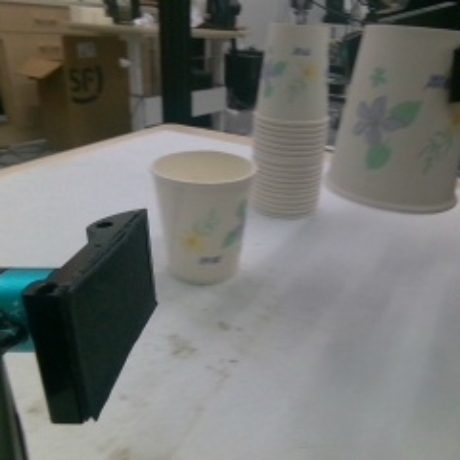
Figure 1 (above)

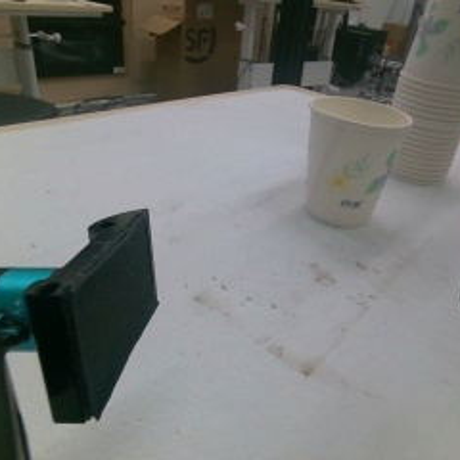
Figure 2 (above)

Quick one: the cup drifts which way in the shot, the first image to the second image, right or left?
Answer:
Right.
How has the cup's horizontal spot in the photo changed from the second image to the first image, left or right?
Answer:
Left.
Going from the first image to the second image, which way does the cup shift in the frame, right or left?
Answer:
Right.
